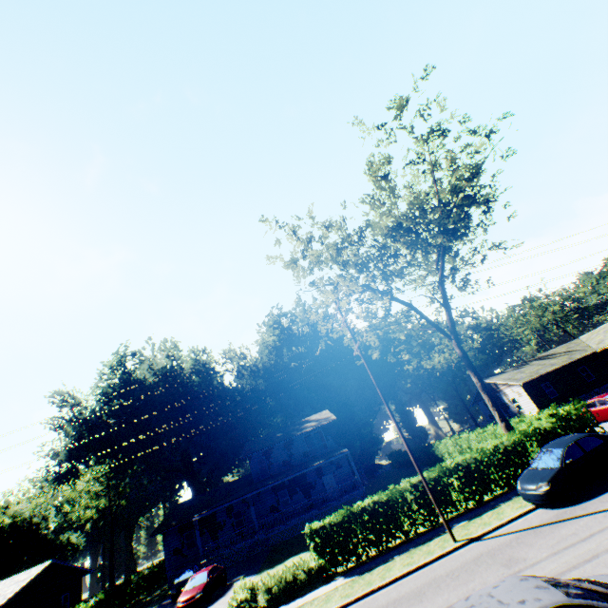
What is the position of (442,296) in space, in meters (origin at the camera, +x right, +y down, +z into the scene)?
(10.07, -0.52, 22.16)

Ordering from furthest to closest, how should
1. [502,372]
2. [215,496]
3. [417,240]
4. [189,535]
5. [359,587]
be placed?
[502,372]
[215,496]
[189,535]
[417,240]
[359,587]

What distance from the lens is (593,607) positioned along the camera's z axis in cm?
414

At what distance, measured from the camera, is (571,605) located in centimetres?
419

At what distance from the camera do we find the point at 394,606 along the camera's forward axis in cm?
955

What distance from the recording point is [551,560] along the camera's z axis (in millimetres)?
8359

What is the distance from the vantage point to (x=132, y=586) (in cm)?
3534

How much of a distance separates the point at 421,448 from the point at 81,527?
75.9m

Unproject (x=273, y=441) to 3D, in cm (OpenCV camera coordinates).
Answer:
(-352, 1566, 3469)

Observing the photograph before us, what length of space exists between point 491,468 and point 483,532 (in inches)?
240

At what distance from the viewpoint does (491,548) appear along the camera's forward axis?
1055 cm

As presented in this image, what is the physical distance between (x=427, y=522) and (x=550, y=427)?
870 centimetres

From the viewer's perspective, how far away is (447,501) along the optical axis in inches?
607

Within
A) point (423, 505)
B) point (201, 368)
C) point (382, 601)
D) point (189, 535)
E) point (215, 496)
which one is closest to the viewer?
point (382, 601)

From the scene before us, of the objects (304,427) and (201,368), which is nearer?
(304,427)

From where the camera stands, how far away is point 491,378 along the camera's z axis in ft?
123

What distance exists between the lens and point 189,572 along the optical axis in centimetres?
2633

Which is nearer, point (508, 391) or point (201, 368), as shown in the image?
point (508, 391)

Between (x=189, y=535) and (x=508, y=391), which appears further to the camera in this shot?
(x=508, y=391)

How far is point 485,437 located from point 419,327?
1228 cm

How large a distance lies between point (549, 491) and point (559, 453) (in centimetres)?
177

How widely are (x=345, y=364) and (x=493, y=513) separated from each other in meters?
46.1

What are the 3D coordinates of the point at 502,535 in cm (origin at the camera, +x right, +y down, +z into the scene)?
(731, 854, 1122)
